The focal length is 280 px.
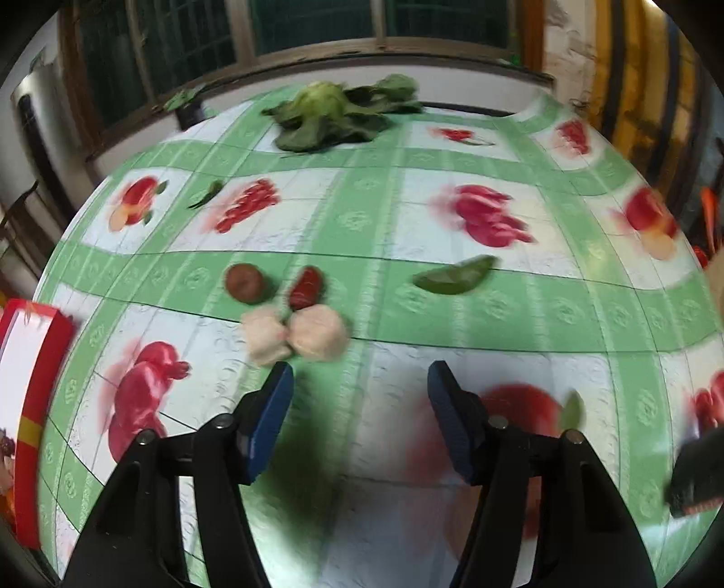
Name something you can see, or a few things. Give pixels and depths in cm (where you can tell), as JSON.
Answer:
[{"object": "tray", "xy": [36, 385]}, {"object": "leafy greens", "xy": [335, 113], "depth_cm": 30.0}, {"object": "green fruit-print tablecloth", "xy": [453, 317], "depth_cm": 14.4}]

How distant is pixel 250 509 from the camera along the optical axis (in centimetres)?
8.9

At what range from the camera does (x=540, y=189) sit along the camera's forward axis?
8.88 inches

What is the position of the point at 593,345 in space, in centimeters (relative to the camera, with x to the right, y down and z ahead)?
(13.8, 2.8, 11.9)

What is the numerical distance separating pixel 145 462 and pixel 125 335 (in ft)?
0.512

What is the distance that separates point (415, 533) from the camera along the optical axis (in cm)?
8.0

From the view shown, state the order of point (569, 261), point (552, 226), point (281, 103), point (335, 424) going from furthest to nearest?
point (281, 103) → point (552, 226) → point (569, 261) → point (335, 424)

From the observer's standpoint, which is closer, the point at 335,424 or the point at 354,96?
the point at 335,424

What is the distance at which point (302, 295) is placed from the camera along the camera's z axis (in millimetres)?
145

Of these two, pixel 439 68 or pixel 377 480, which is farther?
pixel 439 68

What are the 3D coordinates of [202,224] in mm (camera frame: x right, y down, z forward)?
(-148, -70, 229)

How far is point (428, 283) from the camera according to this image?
0.158 m

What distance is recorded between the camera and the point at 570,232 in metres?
0.182

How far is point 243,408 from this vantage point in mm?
83

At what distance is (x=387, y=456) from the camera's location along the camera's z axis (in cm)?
10.4

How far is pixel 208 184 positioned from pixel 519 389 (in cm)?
36.1

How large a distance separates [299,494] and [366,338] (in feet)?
0.271

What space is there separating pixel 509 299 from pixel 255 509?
0.171 metres
